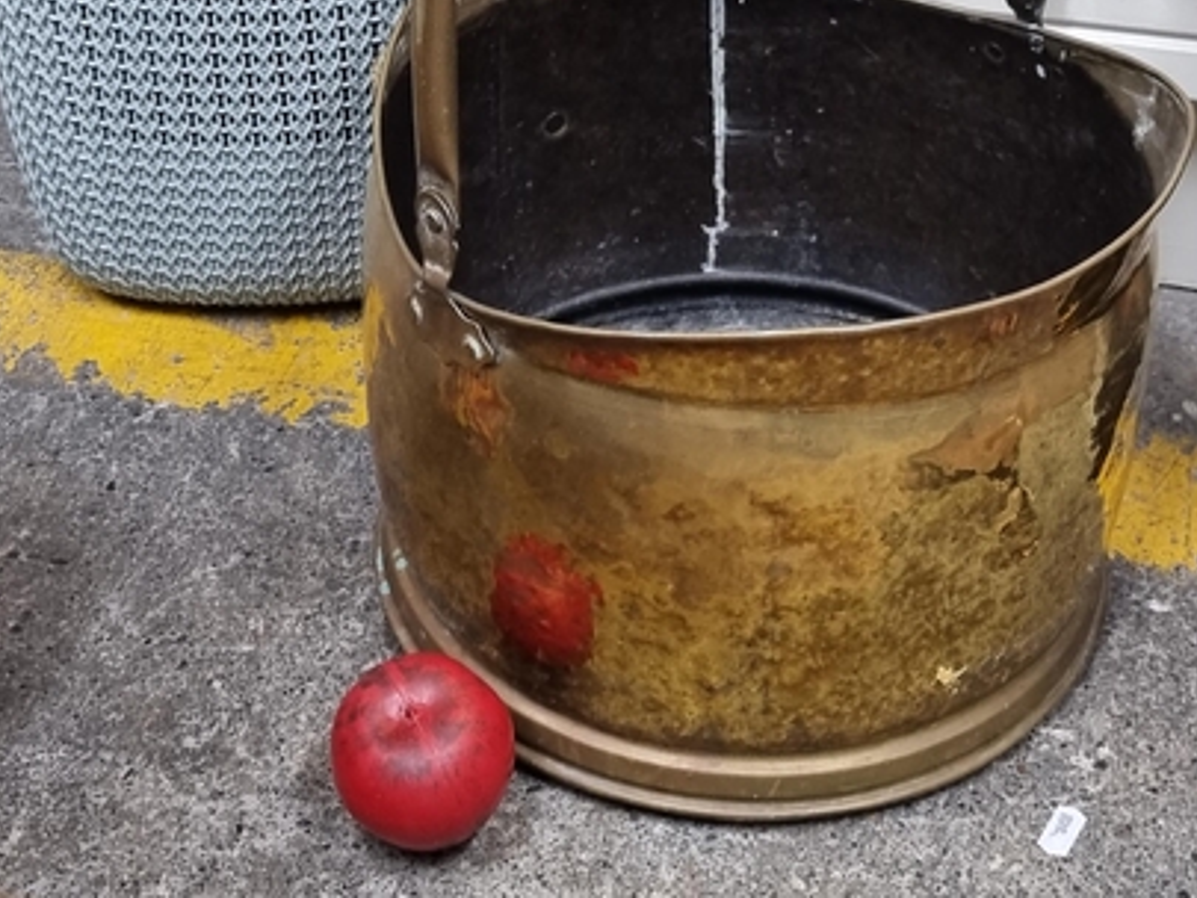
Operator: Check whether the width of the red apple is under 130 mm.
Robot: yes
